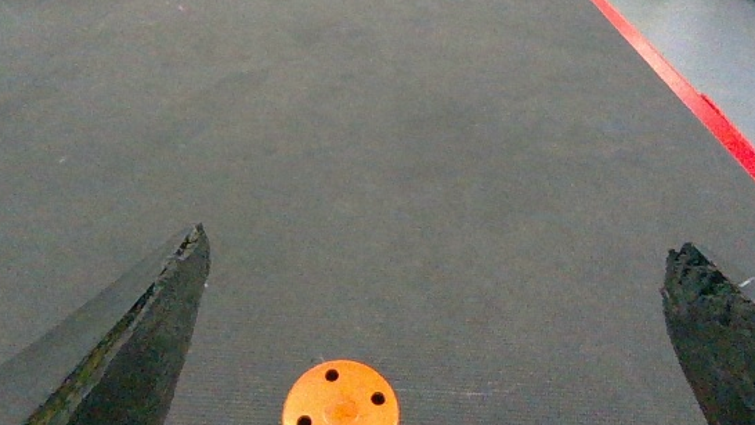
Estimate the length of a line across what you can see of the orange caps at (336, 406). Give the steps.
Physical span ≈ 4.7 cm
Endpoints: (282, 406), (398, 406)
Apparent span = 398 - 282 = 116 px
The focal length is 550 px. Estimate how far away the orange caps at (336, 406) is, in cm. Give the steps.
Distance = focal length × physical span / apparent span = 550 × 4.7 / 116 = 22.3 cm
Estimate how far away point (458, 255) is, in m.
0.402
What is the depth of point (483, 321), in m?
0.350
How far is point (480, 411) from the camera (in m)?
0.299
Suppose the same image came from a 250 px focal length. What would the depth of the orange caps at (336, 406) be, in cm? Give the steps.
Distance = focal length × physical span / apparent span = 250 × 4.7 / 116 = 10.1 cm
